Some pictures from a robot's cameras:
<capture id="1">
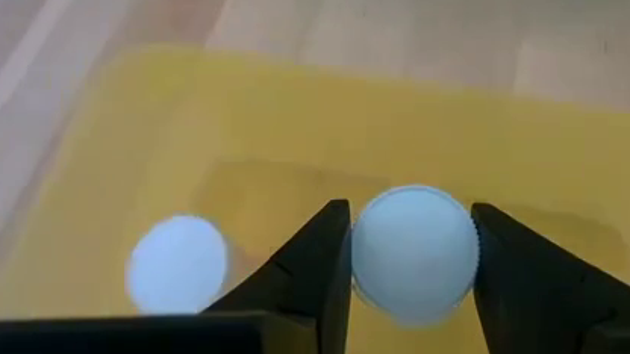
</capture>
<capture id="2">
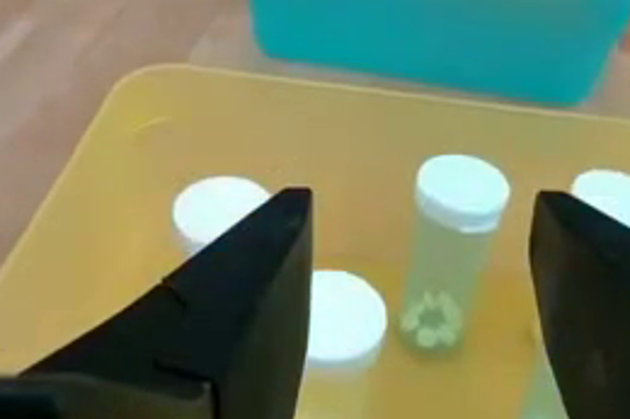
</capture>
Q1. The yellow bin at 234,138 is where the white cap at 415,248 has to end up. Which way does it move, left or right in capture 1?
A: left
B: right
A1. A

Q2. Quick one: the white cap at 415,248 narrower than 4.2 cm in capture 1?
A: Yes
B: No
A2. A

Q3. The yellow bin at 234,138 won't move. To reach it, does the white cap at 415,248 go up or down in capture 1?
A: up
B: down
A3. A

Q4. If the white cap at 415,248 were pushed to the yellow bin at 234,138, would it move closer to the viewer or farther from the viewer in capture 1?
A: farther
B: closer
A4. A

